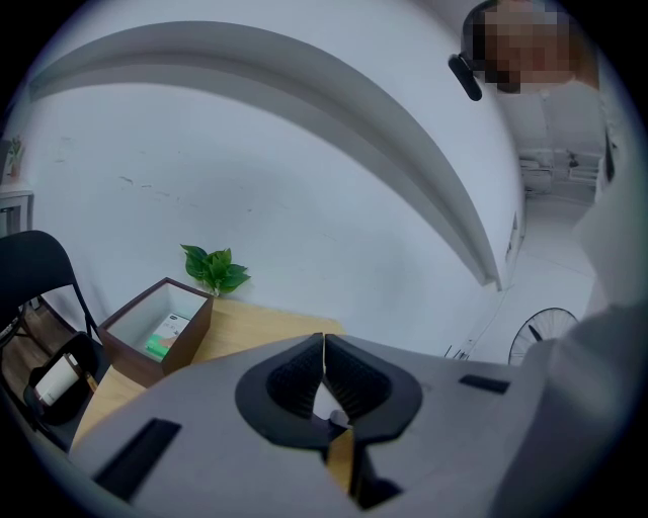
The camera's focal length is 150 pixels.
**Question:** Quick one: how much further out is point 333,312 than point 325,152? Use cm. Write numbers in words.
**Answer:** eighteen centimetres

**Question:** Length of the straight line joining point 333,312 and point 324,180? Use cm. Write numbers in words.
**Answer:** fifty-one centimetres

**Question:** Check whether the distance from the camera to point 432,330 exceeds 170 centimetres. Yes or no?
**Answer:** no

**Question:** Could you estimate how far point 203,310 is from the camera? Use cm. Write numbers in words.
**Answer:** twenty-five centimetres

**Question:** What's the range from the camera to point 292,137? Use cm. Write numbers in words.
**Answer:** forty centimetres

**Question:** Tell me the distance from the camera to point 433,142. Use cm. Write numbers in words.
**Answer:** thirty-seven centimetres

